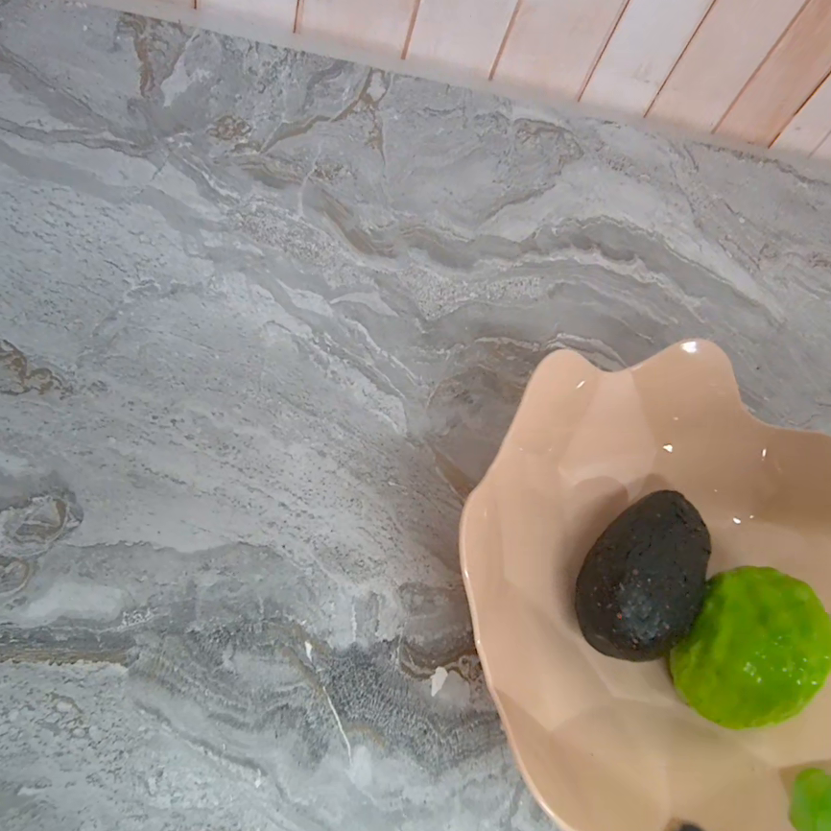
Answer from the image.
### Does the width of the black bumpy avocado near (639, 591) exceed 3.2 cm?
yes

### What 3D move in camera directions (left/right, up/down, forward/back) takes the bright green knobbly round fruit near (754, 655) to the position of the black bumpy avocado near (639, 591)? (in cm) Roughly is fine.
5 cm to the left, 3 cm up, 0 cm forward

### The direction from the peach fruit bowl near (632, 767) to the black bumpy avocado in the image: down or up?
up

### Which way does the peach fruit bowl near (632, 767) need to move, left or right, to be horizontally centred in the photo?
left

